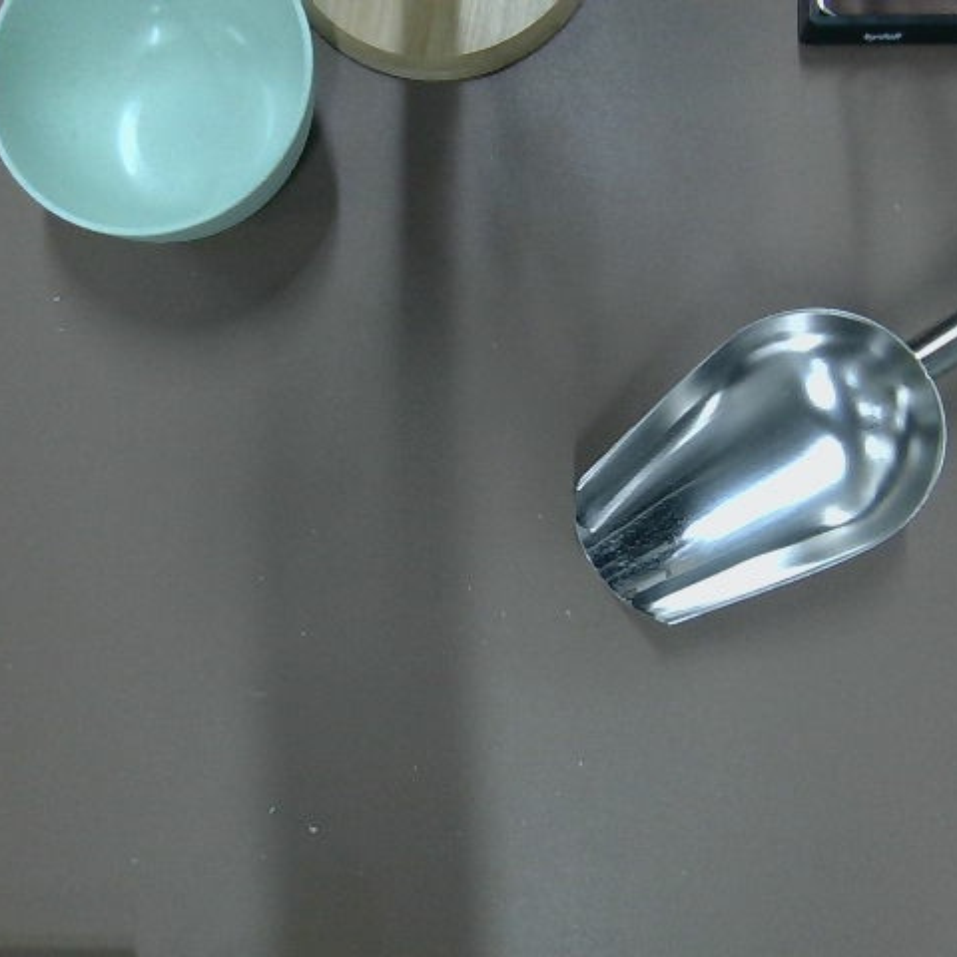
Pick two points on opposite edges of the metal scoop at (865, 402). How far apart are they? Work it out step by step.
Real size ≈ 8.7 cm
Edges: (827, 310), (912, 516)
Size in pixels = sqrt((912 - 827)^2 + (516 - 310)^2) = 223 px
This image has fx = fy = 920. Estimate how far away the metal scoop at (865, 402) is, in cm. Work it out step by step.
Distance from the camera = focal length * real size / size in pixels = 920 * 8.7 / 223 = 35.9 cm
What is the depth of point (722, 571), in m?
0.374
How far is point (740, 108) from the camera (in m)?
0.408
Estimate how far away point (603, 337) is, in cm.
40.4
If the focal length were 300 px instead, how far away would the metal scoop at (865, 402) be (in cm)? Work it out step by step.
Distance from the camera = focal length * real size / size in pixels = 300 * 8.7 / 223 = 11.7 cm
